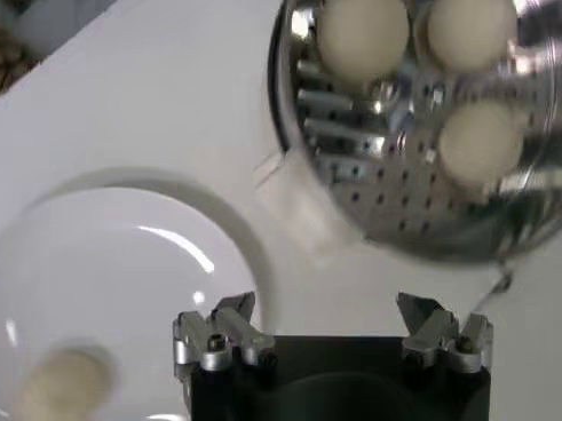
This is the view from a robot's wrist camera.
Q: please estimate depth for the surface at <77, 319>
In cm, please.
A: It's roughly 44.6 cm from the lens.
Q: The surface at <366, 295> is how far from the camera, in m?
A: The surface at <366, 295> sits about 0.499 m away.
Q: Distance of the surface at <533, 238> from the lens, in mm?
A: Roughly 281 mm.
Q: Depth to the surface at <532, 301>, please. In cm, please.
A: The camera is 51.6 cm from the surface at <532, 301>.
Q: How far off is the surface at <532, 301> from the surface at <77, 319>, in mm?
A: I get 604 mm.
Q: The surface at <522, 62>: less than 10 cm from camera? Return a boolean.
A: False
